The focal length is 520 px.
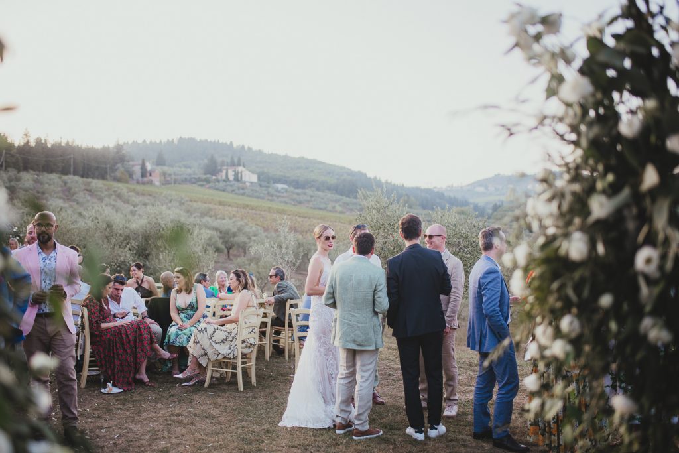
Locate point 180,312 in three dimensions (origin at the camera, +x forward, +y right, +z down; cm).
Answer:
(895, -271, 147)

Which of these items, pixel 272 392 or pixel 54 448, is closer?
pixel 54 448

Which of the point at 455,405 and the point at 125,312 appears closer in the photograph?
the point at 455,405

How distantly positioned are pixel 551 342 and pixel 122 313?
7724mm

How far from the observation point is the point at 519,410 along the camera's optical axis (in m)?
6.78

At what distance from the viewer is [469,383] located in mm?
8469

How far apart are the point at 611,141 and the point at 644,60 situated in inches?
14.8

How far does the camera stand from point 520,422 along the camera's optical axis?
245 inches

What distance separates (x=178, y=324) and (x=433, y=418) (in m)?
4.91

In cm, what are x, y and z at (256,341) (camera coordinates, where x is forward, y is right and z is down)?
(860, -136, 188)

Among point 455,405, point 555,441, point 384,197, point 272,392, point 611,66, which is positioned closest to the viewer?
point 611,66

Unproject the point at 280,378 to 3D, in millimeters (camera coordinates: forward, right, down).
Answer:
(8945, -1002, 2593)

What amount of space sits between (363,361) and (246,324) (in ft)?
10.5

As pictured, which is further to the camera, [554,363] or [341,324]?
[341,324]

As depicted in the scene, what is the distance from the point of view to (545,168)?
233cm

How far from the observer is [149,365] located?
9328 mm

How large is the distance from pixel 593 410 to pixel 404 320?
11.5ft

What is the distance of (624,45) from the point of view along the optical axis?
204cm

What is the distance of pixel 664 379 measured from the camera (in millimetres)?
2217

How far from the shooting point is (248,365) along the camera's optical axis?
8.31 m

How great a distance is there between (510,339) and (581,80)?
1166 mm

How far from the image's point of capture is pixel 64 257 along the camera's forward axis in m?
5.42

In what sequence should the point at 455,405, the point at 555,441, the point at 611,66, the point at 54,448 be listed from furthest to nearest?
the point at 455,405 → the point at 555,441 → the point at 611,66 → the point at 54,448
